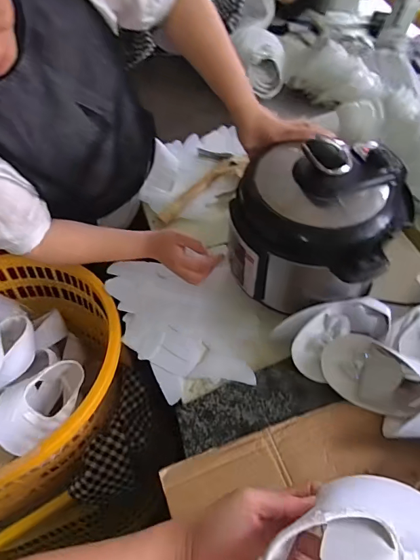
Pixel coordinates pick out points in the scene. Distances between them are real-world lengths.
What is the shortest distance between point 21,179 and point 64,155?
0.074 metres

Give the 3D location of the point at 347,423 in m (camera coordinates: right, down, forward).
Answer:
(0.204, 0.213, 0.587)

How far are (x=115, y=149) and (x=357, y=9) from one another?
3.774 ft

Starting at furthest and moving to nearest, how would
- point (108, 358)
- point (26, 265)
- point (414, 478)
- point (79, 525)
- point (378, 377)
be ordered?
point (79, 525) → point (26, 265) → point (108, 358) → point (378, 377) → point (414, 478)

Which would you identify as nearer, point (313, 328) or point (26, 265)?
point (313, 328)

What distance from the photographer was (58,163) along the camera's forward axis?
24.63 inches

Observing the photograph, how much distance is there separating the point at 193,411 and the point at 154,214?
0.429 meters

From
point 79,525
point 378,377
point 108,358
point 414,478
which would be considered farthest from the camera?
point 79,525

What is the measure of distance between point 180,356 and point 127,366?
20.7 cm

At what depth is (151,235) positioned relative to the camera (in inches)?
28.00

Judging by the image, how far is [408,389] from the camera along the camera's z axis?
585 mm

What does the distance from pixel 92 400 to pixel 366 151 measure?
575mm

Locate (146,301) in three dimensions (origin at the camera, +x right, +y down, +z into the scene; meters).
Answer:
(-0.119, 0.041, 0.755)

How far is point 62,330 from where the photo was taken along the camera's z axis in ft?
2.748

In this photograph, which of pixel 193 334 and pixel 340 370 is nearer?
pixel 340 370

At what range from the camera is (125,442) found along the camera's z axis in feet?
2.469

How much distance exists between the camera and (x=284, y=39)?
51.22 inches

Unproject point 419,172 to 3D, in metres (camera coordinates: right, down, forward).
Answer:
(0.440, -0.225, 0.832)

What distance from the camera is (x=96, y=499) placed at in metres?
0.741

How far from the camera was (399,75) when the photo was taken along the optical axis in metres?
0.982

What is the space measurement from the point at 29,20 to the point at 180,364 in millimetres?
537

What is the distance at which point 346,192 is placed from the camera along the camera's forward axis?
1.965 feet

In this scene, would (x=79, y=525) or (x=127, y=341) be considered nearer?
(x=127, y=341)
